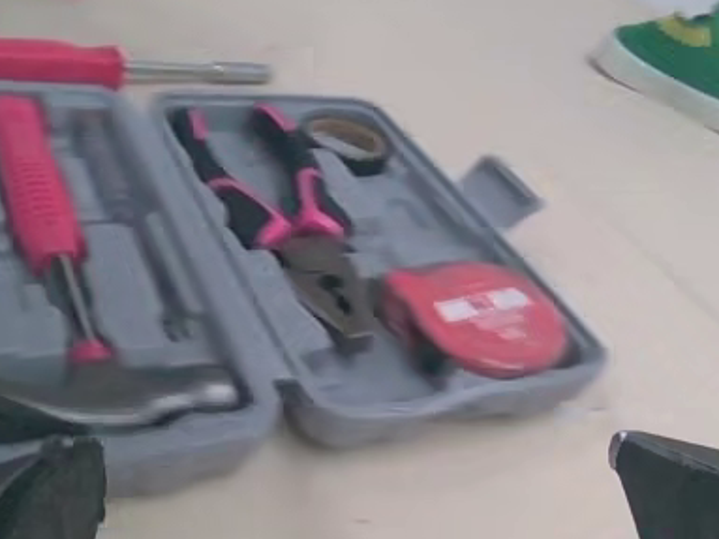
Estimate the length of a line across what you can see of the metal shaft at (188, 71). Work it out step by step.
True span ≈ 7.9 cm
Opposite edges: (126, 71), (271, 73)
Span in the image = sqrt((271 - 126)^2 + (73 - 71)^2) = 145 px
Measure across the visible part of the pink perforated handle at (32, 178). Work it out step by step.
True span ≈ 2.0 cm
Opposite edges: (3, 189), (58, 170)
Span in the image = sqrt((58 - 3)^2 + (189 - 170)^2) = 58 px
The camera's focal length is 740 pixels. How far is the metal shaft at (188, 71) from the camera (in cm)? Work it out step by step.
Distance from the camera = focal length * true span / span in the image = 740 * 7.9 / 145 = 40.3 cm
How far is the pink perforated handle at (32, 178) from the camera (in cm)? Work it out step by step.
Distance from the camera = focal length * true span / span in the image = 740 * 2.0 / 58 = 25.5 cm
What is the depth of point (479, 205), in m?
0.319
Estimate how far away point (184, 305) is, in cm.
23.7
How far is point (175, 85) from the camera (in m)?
0.375
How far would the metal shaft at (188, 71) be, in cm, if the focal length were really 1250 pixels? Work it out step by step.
Distance from the camera = focal length * true span / span in the image = 1250 * 7.9 / 145 = 68.1 cm
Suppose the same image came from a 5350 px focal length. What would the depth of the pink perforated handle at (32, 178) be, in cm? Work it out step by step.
Distance from the camera = focal length * true span / span in the image = 5350 * 2.0 / 58 = 184.5 cm
